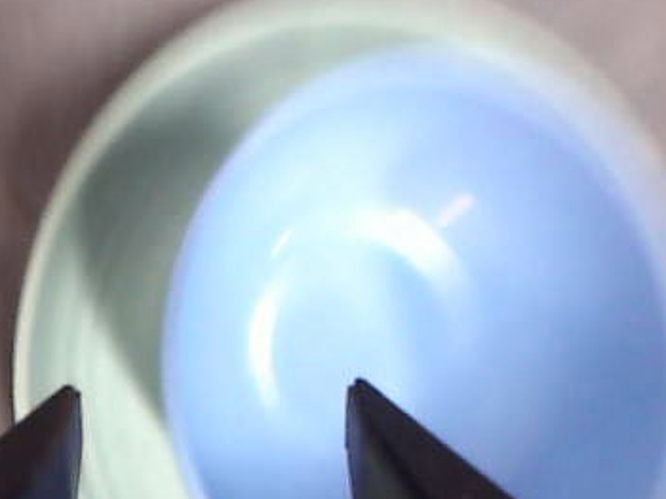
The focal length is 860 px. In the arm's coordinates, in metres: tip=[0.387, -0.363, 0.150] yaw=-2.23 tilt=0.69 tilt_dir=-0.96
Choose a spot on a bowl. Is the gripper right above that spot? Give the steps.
Bowl: pixel (432, 317)
Where the gripper would land: (123, 434)
Gap right in the picture ≈ 0.090 m
Gap up in the picture ≈ 0.033 m
Picture right, in the arm's axes = (cos(yaw), sin(yaw)) = (cos(-2.23), sin(-2.23)) = (-0.612, -0.790)
Picture up, in the arm's axes = (-sin(yaw), cos(yaw)) = (0.790, -0.612)
Move = gap right * picture right + gap up * picture up = 0.090 * (-0.612, -0.790) + 0.033 * (0.790, -0.612) = (-0.029, -0.091) m
Target = tip + move = (0.387, -0.363) + (-0.029, -0.091) = (0.358, -0.454) m
Distance to move = sqrt((-0.029)^2 + (-0.091)^2) = 0.096 m
Lined up (within 0.02 m)? 0.096 >= 0.02, so no
